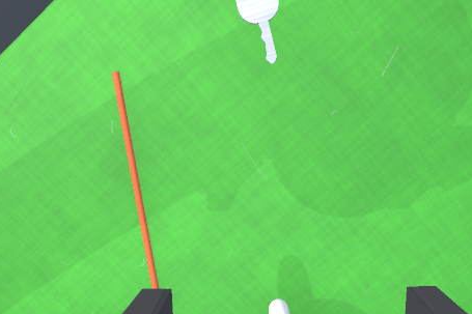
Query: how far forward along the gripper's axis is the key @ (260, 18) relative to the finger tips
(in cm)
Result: 9.0 cm in the pointing direction.
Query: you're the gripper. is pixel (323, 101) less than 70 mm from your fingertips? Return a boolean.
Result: False
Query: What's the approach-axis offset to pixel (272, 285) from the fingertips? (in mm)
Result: Pixel (272, 285): 94 mm.
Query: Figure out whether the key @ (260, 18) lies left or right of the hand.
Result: Left.
